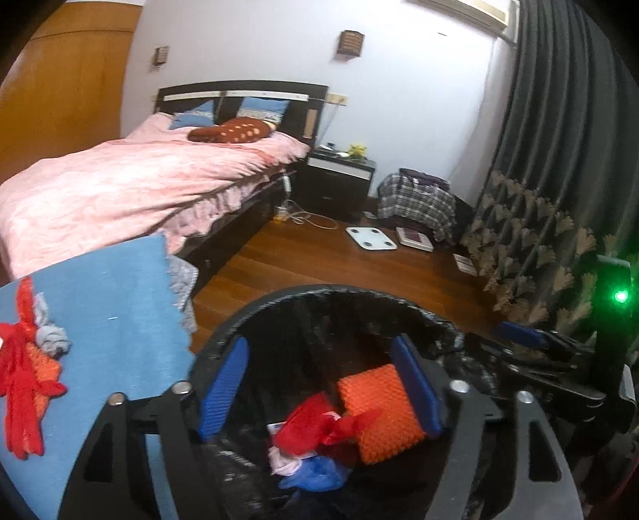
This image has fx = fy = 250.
depth at the black bag located at (x=340, y=294) - 33.6 cm
pixel of the red scrap - (x=316, y=429)
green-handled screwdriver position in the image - No green-handled screwdriver visible
depth reading for the orange bubble wrap located at (x=380, y=413) - 26.6 cm
